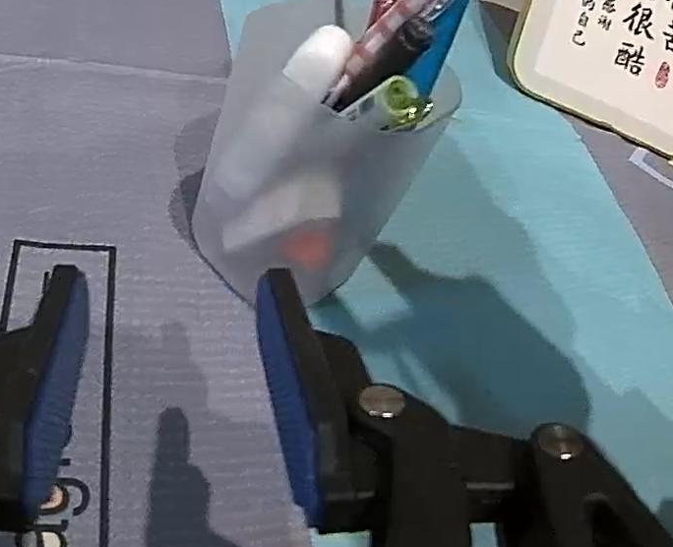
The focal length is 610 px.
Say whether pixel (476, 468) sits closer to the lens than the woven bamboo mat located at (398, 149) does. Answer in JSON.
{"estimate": null}
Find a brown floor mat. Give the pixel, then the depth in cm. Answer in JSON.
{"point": null, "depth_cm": null}
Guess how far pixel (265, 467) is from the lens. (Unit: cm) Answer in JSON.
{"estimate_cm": 19.1}
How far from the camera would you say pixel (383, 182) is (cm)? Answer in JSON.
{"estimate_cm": 18.5}
